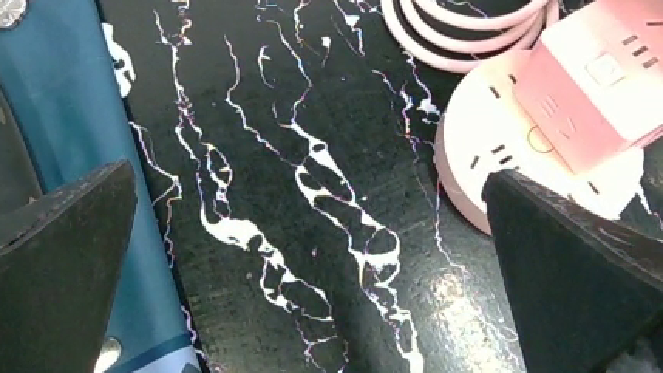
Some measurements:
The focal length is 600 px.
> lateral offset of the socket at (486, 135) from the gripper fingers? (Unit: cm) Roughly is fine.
8 cm right, approximately.
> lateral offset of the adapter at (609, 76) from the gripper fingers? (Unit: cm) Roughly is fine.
12 cm right, approximately.
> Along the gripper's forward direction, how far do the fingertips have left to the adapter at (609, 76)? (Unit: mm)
87 mm along the approach axis.
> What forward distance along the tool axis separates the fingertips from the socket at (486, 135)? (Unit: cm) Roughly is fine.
It's 10 cm.
